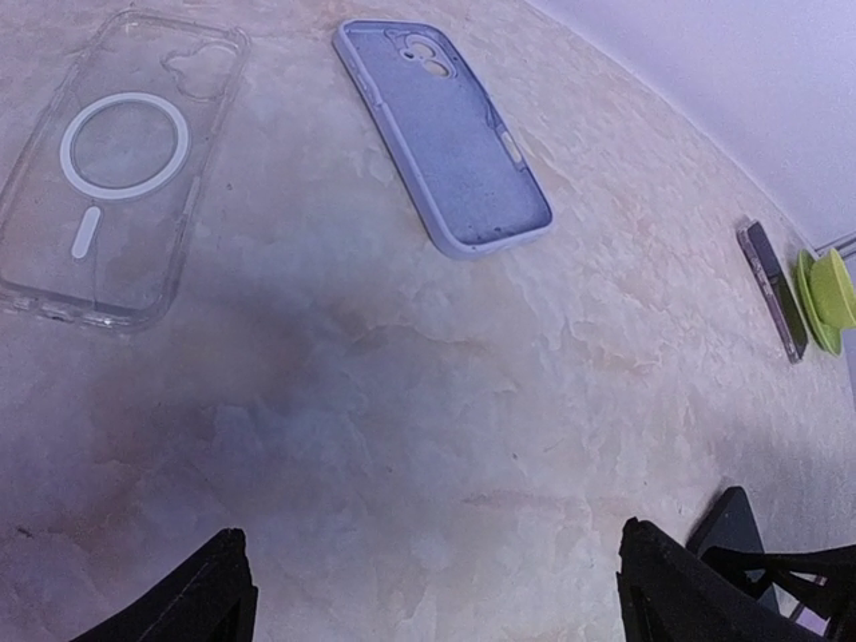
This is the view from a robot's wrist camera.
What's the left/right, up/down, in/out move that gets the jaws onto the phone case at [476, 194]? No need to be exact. 2 cm right / 4 cm up / 17 cm forward.
